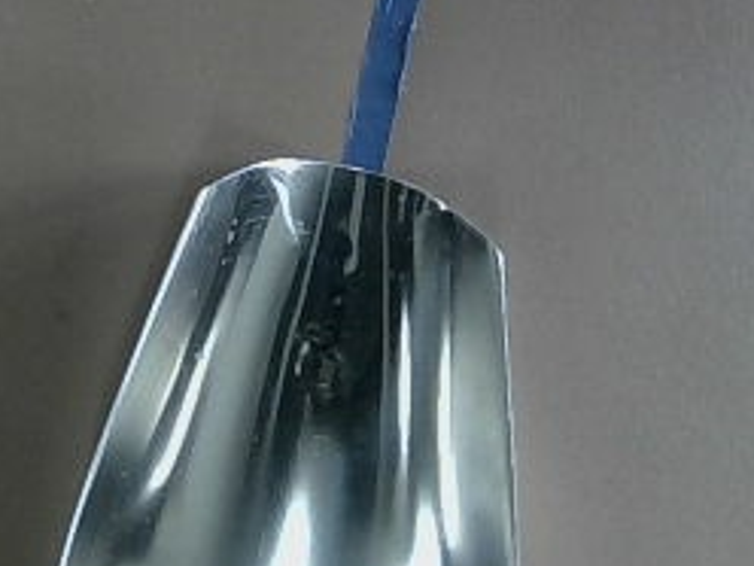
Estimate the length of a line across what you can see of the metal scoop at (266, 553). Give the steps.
Actual size ≈ 10.0 cm
Endpoints: (65, 553), (512, 553)
Apparent size = 512 - 65 = 447 px
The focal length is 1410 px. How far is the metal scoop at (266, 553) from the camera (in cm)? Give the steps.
Depth = focal length * actual size / apparent size = 1410 * 10.0 / 447 = 31.5 cm
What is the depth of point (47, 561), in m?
0.338
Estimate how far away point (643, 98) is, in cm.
33.0
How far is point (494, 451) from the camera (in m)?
0.320
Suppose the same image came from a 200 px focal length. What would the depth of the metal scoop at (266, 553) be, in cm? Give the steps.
Depth = focal length * actual size / apparent size = 200 * 10.0 / 447 = 4.5 cm
